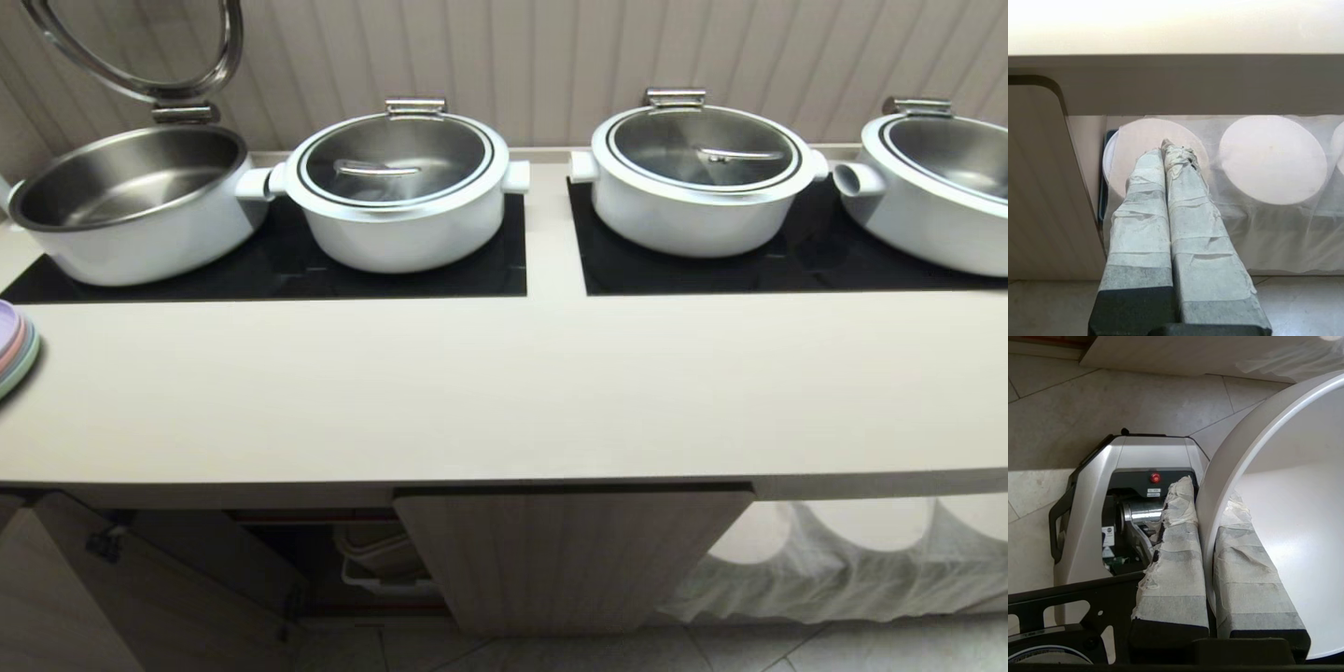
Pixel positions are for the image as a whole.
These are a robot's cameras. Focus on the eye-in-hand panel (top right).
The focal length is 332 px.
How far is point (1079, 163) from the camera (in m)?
0.50
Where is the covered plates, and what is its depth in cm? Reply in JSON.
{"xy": [1272, 160], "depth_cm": 75.3}
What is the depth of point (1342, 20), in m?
0.34
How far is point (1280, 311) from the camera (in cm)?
103.4
